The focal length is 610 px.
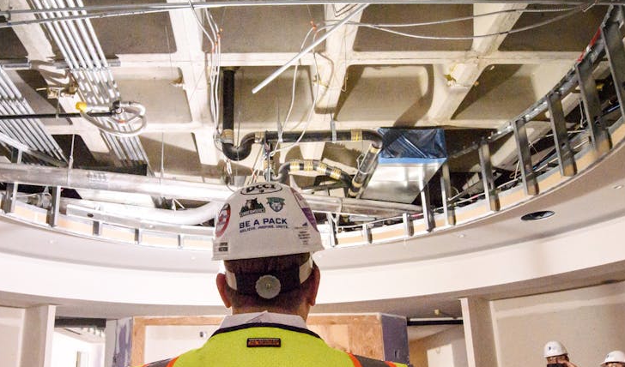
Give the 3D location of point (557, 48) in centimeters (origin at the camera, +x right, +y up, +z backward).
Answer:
(142, 79, -370)

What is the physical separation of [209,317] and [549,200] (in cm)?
428

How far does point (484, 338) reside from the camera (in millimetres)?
6746

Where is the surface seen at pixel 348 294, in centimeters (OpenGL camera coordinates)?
(37, -118, -649)

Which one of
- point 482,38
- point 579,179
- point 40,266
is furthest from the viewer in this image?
point 40,266

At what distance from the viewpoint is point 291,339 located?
1058 millimetres

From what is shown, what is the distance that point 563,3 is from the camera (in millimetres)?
2640

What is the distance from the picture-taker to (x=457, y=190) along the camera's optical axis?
226 inches

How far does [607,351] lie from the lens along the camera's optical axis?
6.05m

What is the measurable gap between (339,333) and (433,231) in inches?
98.7

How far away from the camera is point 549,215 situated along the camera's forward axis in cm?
489

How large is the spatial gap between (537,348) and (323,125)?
371cm

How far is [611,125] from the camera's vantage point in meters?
3.92

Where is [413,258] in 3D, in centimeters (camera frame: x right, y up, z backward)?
(100, -76, -627)

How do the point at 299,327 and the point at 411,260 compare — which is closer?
the point at 299,327

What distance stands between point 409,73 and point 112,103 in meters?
1.98

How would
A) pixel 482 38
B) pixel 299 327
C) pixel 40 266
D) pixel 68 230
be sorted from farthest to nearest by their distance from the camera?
pixel 40 266
pixel 68 230
pixel 482 38
pixel 299 327

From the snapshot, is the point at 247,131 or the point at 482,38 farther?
the point at 247,131

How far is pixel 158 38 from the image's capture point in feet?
11.0

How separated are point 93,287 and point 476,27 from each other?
4.56 m

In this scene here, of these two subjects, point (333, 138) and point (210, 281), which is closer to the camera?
point (333, 138)

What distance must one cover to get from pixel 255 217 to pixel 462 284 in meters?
5.24

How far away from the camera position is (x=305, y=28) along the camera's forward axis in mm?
3373
